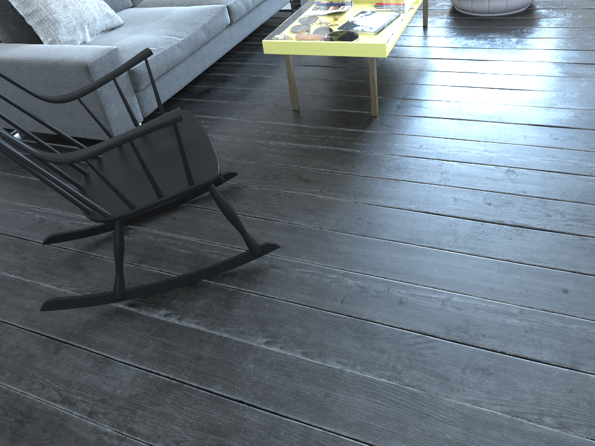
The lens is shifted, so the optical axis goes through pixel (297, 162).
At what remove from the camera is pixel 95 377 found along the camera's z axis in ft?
4.77

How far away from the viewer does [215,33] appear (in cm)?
308

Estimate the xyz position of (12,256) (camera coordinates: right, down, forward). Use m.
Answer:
(-1.09, 0.36, 1.96)

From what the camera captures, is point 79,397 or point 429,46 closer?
point 79,397

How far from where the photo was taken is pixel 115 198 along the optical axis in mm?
1585

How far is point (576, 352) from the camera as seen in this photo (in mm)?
1325

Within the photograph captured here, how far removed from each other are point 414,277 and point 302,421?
56 cm

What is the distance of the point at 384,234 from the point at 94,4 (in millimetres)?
2069

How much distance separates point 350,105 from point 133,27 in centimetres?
136

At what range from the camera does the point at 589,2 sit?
11.2ft

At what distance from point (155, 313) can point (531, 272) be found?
1.18 m

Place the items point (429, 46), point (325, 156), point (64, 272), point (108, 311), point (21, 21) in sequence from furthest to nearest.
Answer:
point (429, 46) > point (21, 21) > point (325, 156) > point (64, 272) > point (108, 311)

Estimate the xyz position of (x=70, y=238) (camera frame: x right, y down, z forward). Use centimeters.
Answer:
(-85, 29, 192)

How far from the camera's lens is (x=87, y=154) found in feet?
4.44

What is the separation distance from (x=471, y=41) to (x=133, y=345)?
8.39 ft

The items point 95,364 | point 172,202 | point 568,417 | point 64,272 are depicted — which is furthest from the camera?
point 172,202

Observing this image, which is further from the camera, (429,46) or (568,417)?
(429,46)

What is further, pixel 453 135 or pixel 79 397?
pixel 453 135

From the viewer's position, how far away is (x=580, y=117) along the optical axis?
7.35 ft

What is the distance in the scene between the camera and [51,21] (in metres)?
2.62

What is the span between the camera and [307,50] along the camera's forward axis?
236cm

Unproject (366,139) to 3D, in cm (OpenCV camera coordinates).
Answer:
(32, -10, 232)

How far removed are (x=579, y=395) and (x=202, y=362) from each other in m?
0.97
